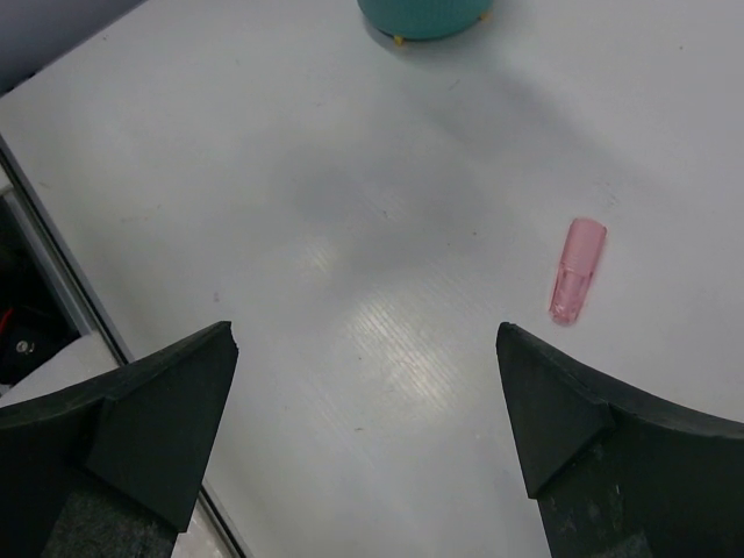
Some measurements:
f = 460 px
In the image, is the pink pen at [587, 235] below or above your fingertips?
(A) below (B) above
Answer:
B
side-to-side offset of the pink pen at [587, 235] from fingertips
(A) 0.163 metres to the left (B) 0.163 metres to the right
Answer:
B
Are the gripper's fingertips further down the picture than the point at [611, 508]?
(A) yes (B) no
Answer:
B
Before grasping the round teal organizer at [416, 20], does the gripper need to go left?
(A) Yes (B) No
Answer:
B
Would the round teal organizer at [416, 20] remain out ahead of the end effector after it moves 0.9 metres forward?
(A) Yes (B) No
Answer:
B
